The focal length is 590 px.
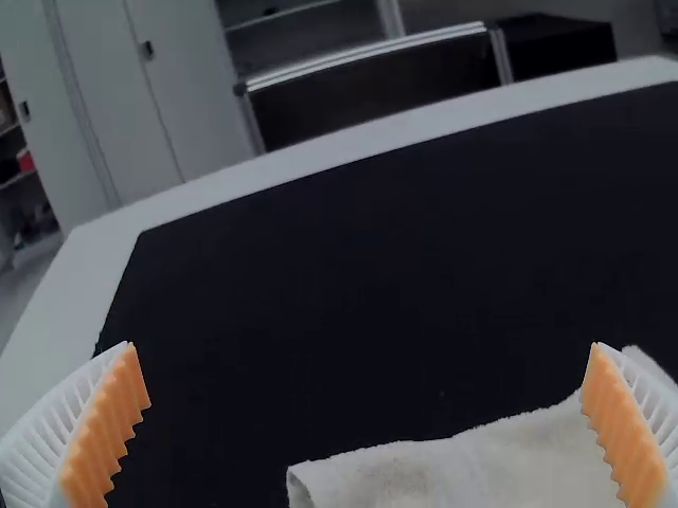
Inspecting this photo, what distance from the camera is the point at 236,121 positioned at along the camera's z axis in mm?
3504

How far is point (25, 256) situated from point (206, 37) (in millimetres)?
2125

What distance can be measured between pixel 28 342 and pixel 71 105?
10.467ft

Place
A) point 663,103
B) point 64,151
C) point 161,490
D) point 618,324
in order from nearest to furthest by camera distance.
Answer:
point 161,490 < point 618,324 < point 663,103 < point 64,151

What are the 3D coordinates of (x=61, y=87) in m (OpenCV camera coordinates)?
(-1.996, -1.149, 3.115)

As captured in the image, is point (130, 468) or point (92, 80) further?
point (92, 80)

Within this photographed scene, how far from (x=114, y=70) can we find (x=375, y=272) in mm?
3375

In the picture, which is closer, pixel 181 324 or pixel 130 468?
pixel 130 468

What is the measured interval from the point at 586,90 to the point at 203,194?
735mm

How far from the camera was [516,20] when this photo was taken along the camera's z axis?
3.743 m

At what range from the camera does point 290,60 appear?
3.739 metres

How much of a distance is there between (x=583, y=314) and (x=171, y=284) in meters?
0.460

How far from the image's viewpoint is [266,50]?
3.679 m

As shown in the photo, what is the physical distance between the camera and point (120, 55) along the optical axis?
318.1cm

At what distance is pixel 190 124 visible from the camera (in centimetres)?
347.6

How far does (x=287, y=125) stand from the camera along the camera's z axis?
165.2 centimetres

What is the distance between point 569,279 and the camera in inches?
18.21

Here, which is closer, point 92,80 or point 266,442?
point 266,442

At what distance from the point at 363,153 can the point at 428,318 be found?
0.525 metres

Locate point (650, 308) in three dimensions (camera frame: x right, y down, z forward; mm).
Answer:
(216, 34, 399)

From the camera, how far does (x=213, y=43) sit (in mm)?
3242

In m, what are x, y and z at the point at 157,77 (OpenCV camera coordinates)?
(-1.342, -1.180, 3.297)

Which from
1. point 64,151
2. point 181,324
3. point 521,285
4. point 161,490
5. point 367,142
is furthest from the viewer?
point 64,151
